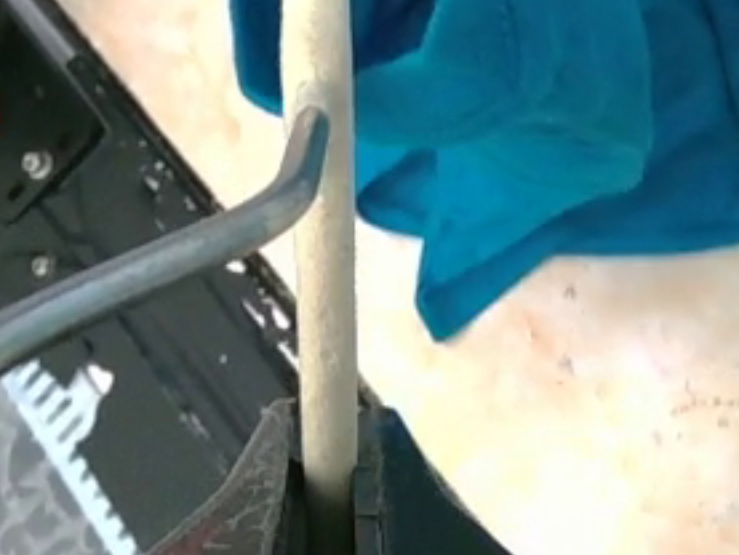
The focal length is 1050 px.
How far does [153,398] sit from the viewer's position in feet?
1.521

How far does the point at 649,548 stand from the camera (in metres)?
0.379

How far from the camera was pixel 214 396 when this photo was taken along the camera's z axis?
45.5 cm

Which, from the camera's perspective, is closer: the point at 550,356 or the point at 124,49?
the point at 550,356

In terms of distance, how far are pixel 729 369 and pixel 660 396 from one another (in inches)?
1.05

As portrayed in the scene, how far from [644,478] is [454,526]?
30.9 centimetres

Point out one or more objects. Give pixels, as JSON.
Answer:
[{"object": "wire hook", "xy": [52, 316]}]

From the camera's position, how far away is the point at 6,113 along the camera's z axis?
1.715ft

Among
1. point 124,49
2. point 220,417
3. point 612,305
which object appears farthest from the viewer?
point 124,49

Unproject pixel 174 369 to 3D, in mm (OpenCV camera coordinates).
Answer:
(-86, 41, 464)

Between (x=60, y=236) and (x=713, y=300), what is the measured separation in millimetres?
299

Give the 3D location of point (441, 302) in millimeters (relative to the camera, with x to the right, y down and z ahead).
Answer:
(29, 10, 417)

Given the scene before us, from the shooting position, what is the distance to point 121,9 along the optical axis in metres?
0.516

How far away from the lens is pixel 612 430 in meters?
0.391

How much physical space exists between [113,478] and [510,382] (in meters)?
0.184

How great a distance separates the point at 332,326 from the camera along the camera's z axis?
0.409ft

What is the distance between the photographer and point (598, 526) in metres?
0.387
